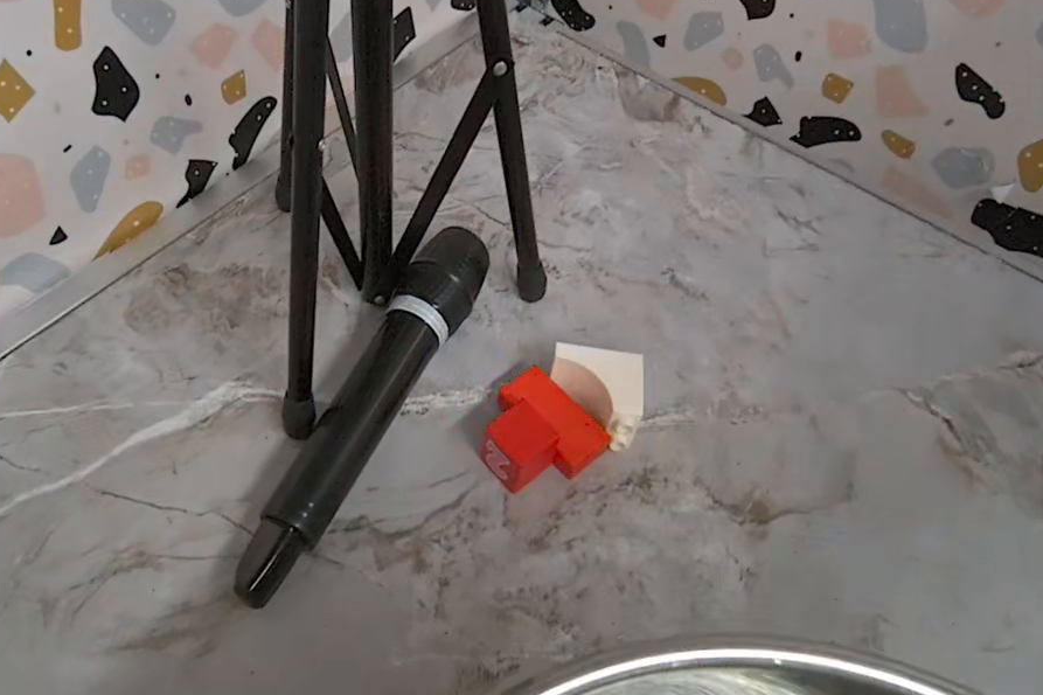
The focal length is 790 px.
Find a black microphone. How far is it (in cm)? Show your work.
Position in the image: (439, 287)
Edges: (252, 605), (472, 233)
Size in pixels = √((472 − 252)² + (605 − 233)²) = 432 px
Physical size ≈ 22.6 cm
Depth = focal length × physical size / size in pixels = 790 × 22.6 / 432 = 41.3 cm
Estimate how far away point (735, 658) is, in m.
0.202
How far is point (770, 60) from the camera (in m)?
0.625
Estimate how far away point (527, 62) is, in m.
0.628
